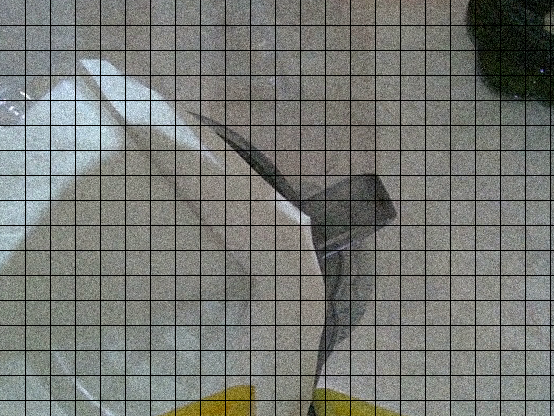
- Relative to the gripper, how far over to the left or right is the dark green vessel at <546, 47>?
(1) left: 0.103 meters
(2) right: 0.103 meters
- (2) right: 0.103 meters
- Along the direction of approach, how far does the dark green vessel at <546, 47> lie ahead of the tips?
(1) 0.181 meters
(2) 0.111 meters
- (2) 0.111 meters
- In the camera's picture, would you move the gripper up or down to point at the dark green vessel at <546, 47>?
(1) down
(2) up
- (2) up
